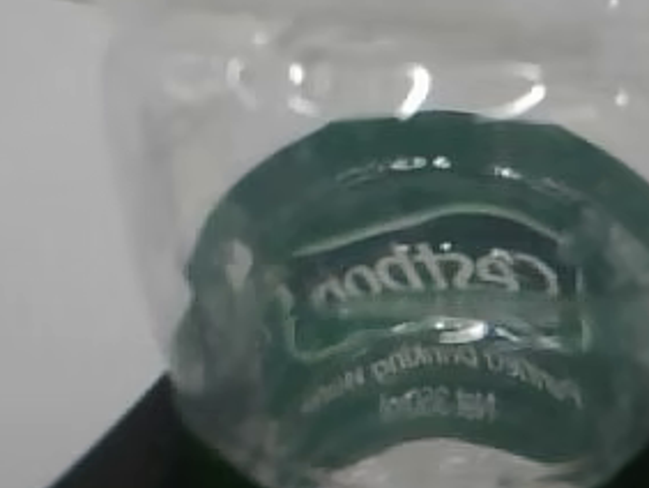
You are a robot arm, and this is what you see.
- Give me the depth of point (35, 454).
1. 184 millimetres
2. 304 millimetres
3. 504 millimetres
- 2
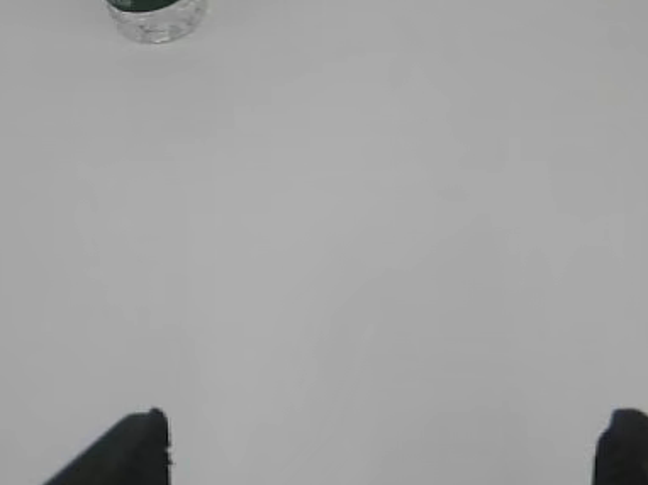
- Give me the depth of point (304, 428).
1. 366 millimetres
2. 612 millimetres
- 1
